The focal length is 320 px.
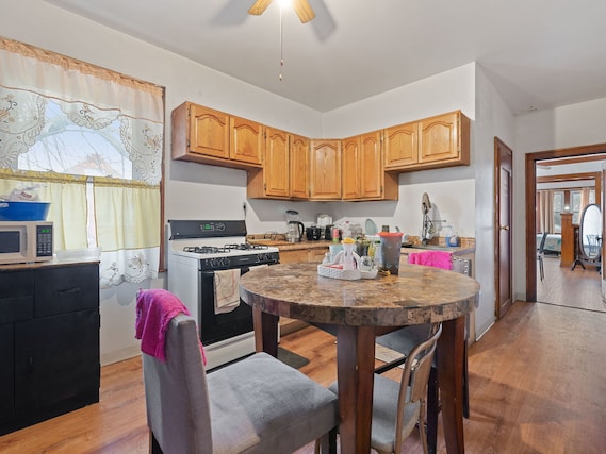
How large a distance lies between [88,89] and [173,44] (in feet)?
2.74

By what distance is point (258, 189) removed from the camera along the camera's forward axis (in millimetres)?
3471

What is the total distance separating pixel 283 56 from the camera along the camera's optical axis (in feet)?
9.85

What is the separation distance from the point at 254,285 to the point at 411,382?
0.64 metres

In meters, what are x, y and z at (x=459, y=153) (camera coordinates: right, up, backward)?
(1.44, 0.68, -2.86)

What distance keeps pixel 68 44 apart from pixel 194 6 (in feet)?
3.24

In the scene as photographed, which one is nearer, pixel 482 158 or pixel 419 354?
pixel 419 354

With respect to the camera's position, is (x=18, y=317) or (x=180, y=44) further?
(x=180, y=44)

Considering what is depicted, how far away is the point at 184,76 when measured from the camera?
3.07 metres

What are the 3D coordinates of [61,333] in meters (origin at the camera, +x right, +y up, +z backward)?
(-1.41, -0.62, -1.90)

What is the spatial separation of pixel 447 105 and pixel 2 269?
3718 millimetres

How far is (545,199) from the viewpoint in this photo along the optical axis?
10.1m

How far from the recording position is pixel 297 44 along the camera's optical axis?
9.09 ft

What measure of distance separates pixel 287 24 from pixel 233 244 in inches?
79.7

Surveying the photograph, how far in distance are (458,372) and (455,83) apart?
2957 mm

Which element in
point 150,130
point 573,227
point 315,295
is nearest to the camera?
point 315,295

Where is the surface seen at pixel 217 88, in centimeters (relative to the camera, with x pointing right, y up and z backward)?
(-88, 144, -334)

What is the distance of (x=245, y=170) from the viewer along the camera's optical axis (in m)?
3.58

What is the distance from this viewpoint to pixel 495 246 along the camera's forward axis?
11.5 ft

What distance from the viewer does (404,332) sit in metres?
1.60

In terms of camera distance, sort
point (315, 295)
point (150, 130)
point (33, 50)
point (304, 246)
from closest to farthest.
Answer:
point (315, 295)
point (33, 50)
point (150, 130)
point (304, 246)

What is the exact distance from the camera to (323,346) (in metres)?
2.85

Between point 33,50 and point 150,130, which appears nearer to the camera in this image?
point 33,50
